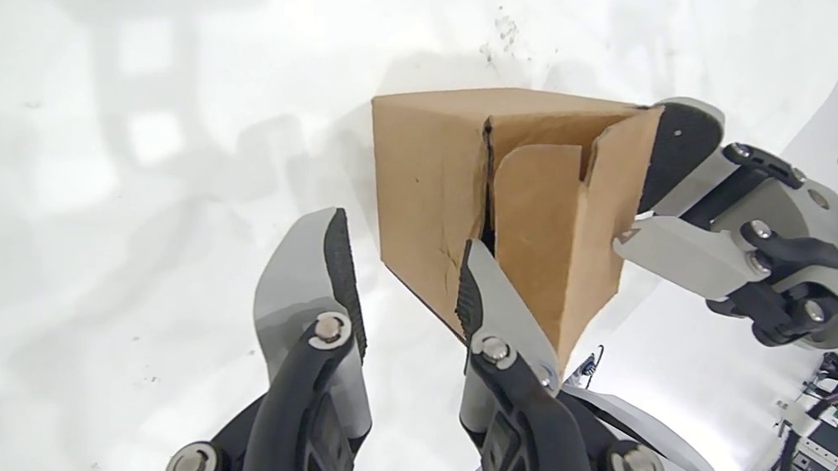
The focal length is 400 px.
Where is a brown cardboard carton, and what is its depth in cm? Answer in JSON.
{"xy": [535, 174], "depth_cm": 12.1}
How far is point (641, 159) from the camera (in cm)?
14.2
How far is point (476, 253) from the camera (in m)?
0.124
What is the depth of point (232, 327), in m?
0.183
